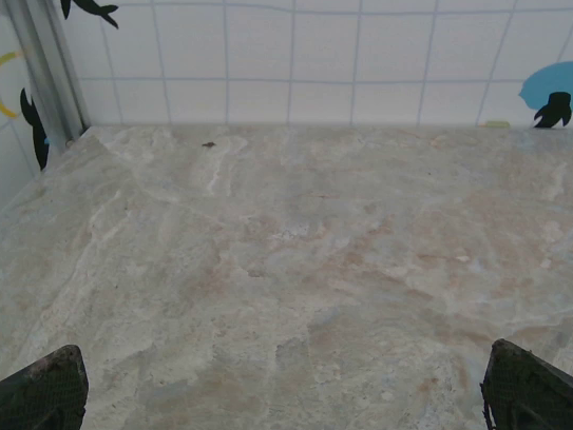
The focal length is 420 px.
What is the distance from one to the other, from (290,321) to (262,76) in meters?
0.32

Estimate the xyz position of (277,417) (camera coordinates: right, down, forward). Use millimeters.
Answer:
(-5, 97, 194)

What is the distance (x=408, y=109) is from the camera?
0.49m

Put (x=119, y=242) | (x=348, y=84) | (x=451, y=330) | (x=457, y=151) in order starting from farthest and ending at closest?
(x=348, y=84)
(x=457, y=151)
(x=119, y=242)
(x=451, y=330)

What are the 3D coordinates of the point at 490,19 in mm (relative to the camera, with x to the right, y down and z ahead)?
(210, -202, 431)

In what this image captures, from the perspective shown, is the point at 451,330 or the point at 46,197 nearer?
the point at 451,330

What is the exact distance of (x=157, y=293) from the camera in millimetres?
260

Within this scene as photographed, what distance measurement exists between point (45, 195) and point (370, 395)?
1.015 ft

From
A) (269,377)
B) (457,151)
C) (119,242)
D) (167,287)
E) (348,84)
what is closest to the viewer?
(269,377)

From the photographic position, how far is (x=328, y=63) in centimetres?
46.4

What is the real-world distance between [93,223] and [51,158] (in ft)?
0.74

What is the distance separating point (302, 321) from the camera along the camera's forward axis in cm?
24.1

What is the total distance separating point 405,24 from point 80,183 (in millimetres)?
361

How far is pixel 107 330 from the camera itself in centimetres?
23.6

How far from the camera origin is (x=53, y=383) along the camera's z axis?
8.1cm

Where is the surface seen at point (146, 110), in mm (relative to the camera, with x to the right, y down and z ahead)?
(-171, -128, 503)

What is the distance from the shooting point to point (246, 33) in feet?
1.47

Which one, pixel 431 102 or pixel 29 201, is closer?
pixel 29 201

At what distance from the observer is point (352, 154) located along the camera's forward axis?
406mm

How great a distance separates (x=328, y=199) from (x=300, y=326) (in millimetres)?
133

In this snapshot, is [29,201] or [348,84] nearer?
[29,201]

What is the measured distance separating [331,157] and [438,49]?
179mm

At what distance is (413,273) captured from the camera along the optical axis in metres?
0.27
